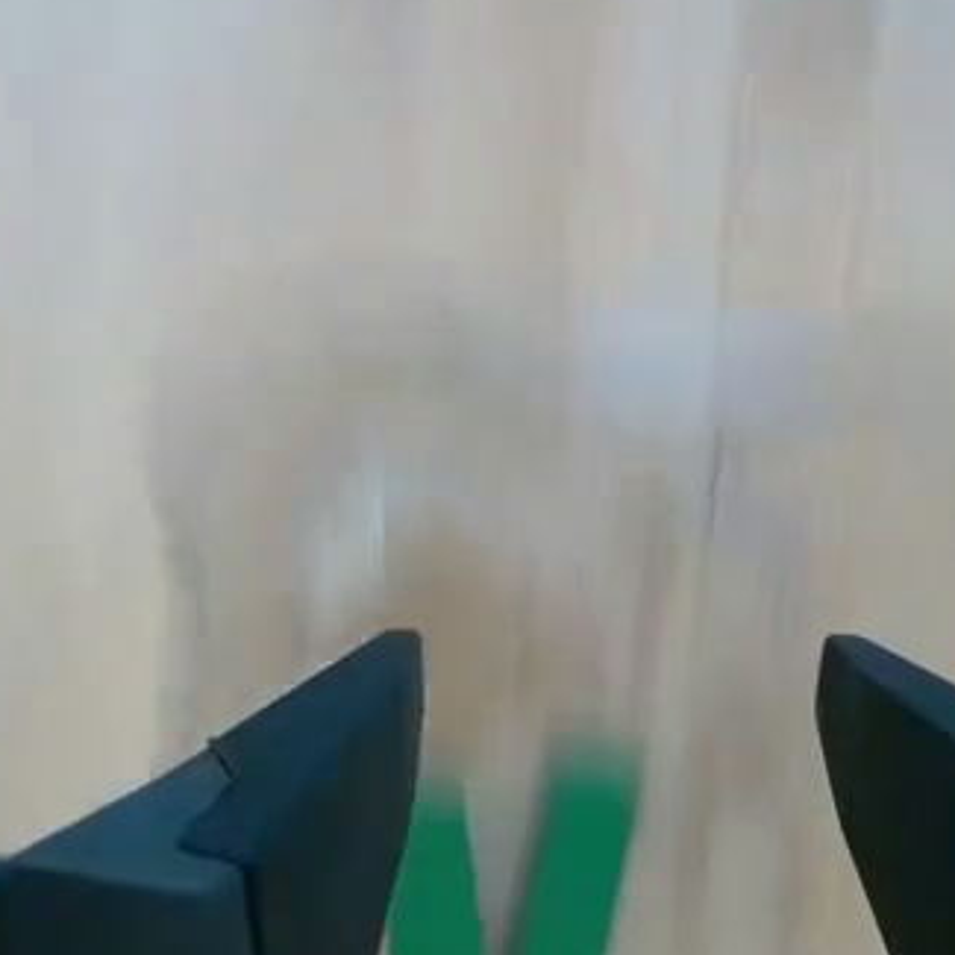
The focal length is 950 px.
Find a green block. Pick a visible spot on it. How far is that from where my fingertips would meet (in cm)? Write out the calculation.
Where the fingertips would meet: at (623, 683), depth ~ 11.0 cm
Green block: at (574, 877), depth ~ 27.9 cm
Forward = object depth - fingertip depth = 27.9 - 11.0 = 16.9 cm
Right of the fingertips ~ 0.1 cm
Down from the fingertips ~ 8.7 cm
Total distance = sqrt(forward**2 + right**2 + down**2) = sqrt(16.9**2 + 0.1**2 + 8.7**2) = 19.0 cm
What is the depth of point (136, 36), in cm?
29.8
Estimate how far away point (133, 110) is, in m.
0.29
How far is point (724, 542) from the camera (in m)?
0.30
